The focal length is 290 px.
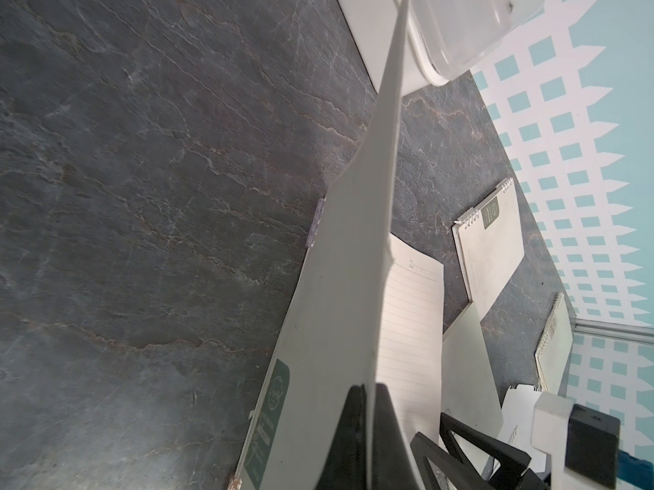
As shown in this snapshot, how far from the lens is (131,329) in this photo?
18.4cm

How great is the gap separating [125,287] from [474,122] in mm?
471

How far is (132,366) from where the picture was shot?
0.184 m

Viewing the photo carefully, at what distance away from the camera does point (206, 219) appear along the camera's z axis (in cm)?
20.8

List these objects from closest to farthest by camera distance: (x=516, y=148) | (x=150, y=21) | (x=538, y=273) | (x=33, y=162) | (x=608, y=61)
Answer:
(x=33, y=162) → (x=150, y=21) → (x=608, y=61) → (x=516, y=148) → (x=538, y=273)

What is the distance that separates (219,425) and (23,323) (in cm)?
12.0

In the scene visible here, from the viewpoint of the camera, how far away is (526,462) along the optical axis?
222 millimetres

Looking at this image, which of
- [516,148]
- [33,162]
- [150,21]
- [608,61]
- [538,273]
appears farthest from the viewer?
[538,273]

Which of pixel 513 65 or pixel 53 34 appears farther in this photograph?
pixel 513 65

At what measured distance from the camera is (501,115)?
19.08 inches

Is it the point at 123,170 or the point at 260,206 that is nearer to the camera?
the point at 123,170

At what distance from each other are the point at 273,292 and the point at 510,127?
515mm

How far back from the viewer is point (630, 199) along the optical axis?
46.3cm

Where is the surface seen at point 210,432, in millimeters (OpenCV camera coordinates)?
(-76, 118, 206)

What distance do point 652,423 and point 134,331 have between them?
1034mm

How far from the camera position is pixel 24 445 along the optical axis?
16.0cm

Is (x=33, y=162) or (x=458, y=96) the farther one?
(x=458, y=96)

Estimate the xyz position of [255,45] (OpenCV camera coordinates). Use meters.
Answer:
(-0.054, -0.145, 0.230)

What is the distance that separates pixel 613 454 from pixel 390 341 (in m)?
0.182

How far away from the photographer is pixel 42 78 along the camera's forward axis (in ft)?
0.547

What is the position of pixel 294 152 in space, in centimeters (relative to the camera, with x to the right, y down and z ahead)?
(-2.6, -7.3, 24.6)

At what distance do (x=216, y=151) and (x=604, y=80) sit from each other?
52.9 centimetres

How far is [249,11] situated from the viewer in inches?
8.99
